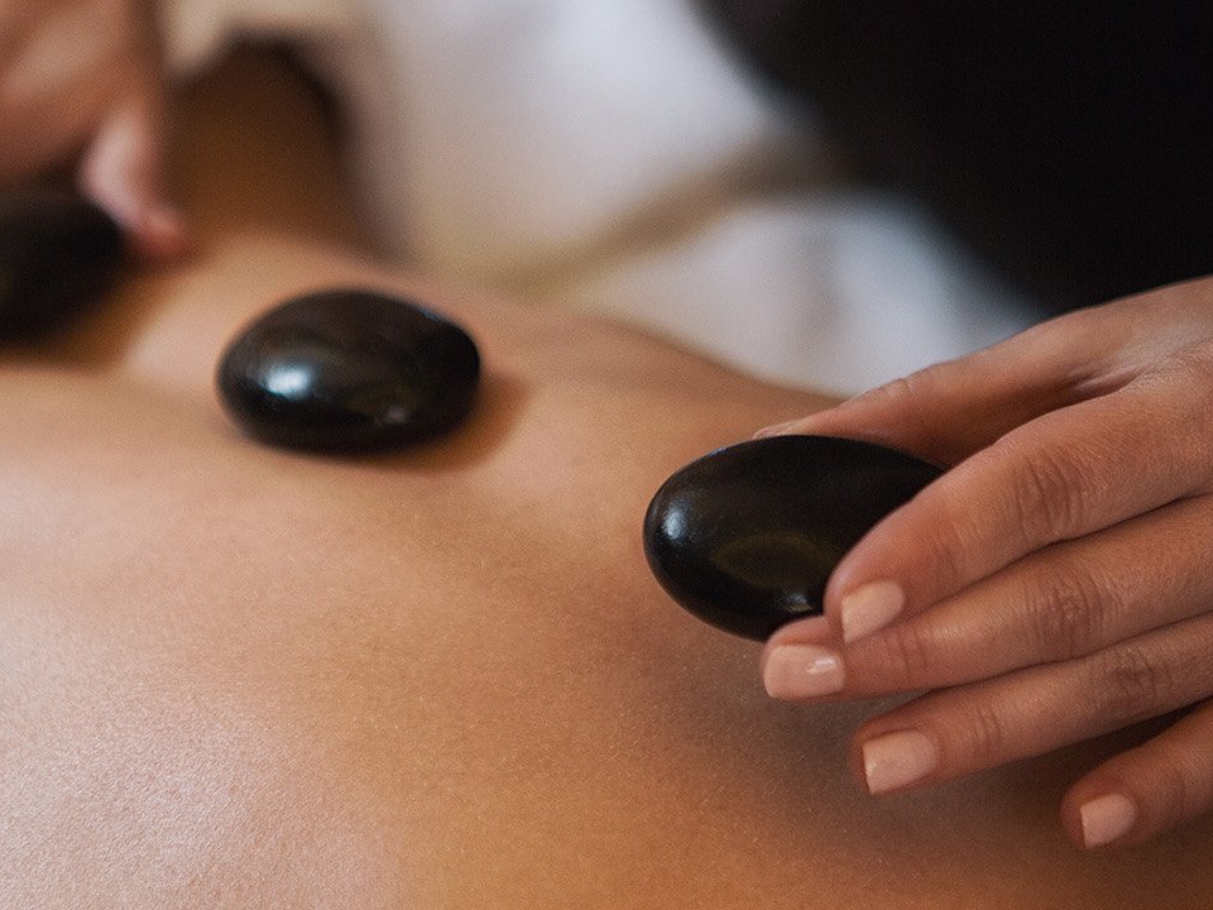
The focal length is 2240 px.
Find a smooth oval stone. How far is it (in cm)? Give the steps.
Pixel: (772, 525)
Endpoints: (658, 578), (933, 464)
Size in the image = sqrt((933 - 658)**2 + (578 - 464)**2) = 298 px
Actual size ~ 5.6 cm
Distance from the camera = focal length * actual size / size in the image = 2240 * 5.6 / 298 = 42.1 cm
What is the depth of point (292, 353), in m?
0.538
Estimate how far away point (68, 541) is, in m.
0.526
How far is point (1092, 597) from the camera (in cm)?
41.8
